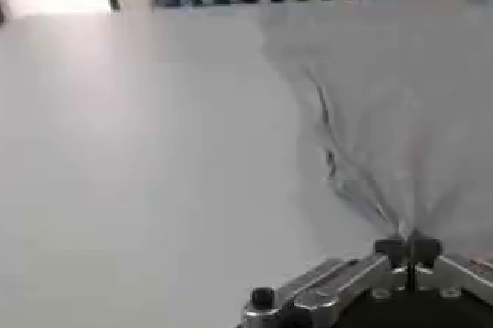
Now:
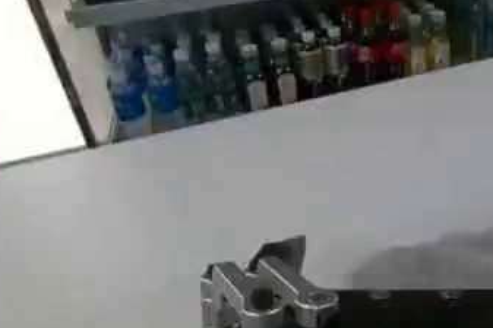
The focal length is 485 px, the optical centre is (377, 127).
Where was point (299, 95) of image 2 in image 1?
hidden
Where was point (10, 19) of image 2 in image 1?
out of view
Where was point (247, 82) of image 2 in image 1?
hidden
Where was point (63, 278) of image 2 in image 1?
[51, 55]
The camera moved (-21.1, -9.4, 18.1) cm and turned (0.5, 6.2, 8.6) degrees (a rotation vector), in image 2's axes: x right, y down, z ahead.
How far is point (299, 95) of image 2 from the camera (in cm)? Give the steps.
In image 1: hidden, so can't triangulate
Depth by eye ≈ 124.3 cm
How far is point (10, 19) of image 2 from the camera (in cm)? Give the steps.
In image 1: out of view, so can't triangulate
Depth by eye ≈ 147.6 cm
